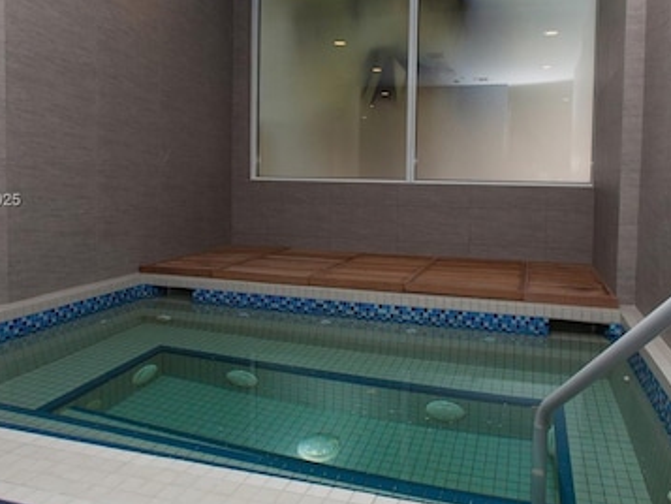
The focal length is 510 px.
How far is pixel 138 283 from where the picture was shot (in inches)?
175

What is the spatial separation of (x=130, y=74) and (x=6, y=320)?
6.91 ft

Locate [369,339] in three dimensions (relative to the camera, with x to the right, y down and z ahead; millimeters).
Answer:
(247, 576, 3545)

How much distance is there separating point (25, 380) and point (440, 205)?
356 cm

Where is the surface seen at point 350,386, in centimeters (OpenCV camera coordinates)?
(10, 71, 285)

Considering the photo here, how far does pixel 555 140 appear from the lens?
456 cm

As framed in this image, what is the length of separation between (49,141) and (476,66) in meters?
3.66

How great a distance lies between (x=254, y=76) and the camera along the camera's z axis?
564 centimetres

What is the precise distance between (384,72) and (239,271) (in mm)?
2506

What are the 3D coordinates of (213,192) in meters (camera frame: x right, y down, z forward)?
(-1.26, -0.65, 5.51)

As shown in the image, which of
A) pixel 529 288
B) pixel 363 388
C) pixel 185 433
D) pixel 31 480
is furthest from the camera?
pixel 529 288

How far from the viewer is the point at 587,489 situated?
6.04 ft

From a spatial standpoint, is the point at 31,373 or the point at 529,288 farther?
the point at 529,288

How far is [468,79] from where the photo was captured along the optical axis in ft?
15.7

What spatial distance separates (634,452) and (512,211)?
299 centimetres

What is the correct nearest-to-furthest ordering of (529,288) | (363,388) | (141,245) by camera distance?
(363,388) → (529,288) → (141,245)

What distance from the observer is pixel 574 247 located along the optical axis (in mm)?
4580

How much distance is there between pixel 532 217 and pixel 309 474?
353cm

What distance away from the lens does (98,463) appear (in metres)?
1.61

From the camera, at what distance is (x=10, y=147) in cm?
338

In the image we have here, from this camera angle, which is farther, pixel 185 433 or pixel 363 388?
pixel 363 388

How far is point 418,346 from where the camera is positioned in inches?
134

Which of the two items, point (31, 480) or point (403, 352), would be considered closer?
point (31, 480)
